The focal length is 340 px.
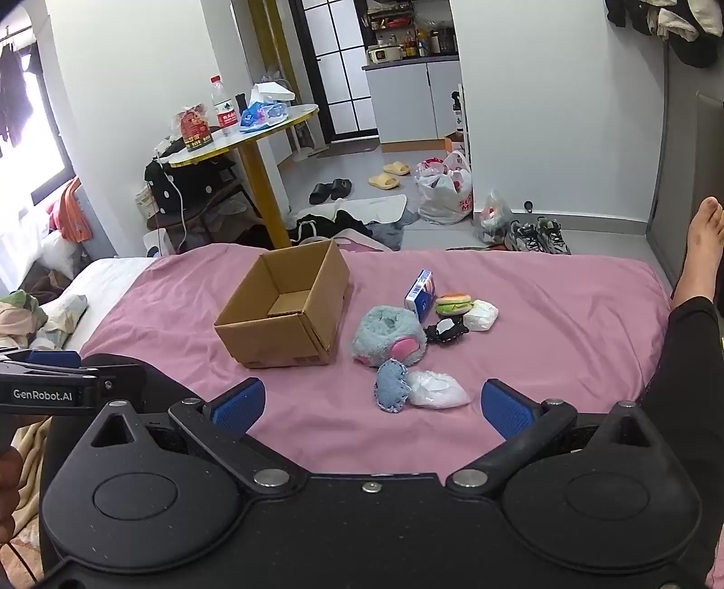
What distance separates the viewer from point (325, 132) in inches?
121.33

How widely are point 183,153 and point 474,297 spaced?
1046 mm

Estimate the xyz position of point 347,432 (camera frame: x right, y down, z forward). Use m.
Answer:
(-0.028, 0.154, 0.372)

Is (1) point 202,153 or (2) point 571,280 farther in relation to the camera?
(1) point 202,153

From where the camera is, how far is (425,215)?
1600 mm

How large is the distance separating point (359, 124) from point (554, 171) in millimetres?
2248

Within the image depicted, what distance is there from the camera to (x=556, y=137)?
1.15 metres

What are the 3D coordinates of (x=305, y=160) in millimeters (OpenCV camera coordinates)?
(-622, -1305, 2941)

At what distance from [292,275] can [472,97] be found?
1132mm

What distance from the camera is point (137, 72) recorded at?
107.8cm

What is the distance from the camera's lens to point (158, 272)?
823mm

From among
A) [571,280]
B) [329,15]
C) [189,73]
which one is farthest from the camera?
[329,15]

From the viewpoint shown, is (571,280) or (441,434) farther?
(571,280)

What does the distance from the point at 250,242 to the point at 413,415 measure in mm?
1343

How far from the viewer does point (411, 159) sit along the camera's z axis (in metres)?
2.36

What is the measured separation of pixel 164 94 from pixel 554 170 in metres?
1.97

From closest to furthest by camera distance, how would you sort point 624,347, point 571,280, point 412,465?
point 412,465
point 624,347
point 571,280

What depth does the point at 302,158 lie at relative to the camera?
2.98m

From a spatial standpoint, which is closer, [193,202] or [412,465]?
[412,465]

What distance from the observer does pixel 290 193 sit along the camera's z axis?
234.1 centimetres

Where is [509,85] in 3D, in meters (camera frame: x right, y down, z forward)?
(0.556, -0.866, 1.082)

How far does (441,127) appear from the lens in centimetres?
233.3

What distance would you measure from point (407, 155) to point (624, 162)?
167.5 centimetres
